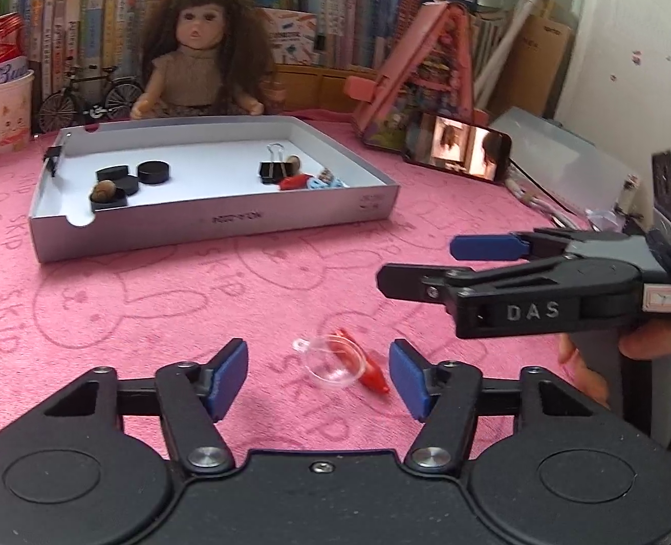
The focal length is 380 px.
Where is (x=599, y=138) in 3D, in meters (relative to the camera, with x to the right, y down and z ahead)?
(0.566, -0.276, 0.634)

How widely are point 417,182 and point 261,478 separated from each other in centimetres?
45.4

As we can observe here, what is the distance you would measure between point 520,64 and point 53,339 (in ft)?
3.204

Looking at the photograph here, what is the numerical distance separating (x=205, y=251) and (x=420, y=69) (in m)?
0.432

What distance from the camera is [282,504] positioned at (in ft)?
0.165

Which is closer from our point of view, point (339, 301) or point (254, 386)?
point (254, 386)

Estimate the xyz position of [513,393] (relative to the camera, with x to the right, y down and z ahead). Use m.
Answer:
(0.047, 0.032, 0.089)

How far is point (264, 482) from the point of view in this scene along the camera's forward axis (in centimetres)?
5.5

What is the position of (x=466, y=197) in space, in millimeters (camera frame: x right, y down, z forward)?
(169, -96, 467)

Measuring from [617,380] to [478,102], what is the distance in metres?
0.792

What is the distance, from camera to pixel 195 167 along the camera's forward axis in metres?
0.375

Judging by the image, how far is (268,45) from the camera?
46.3 centimetres

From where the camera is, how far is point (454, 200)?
0.444 m

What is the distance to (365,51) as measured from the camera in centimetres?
69.3

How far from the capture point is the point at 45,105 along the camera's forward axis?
40.0 centimetres

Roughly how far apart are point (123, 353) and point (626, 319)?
239 mm

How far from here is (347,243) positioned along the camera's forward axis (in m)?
0.310

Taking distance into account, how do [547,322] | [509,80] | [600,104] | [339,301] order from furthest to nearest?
[509,80], [600,104], [339,301], [547,322]

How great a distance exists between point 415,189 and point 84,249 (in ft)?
1.191

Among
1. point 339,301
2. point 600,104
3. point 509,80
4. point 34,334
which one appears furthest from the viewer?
point 509,80

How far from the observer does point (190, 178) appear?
352 millimetres
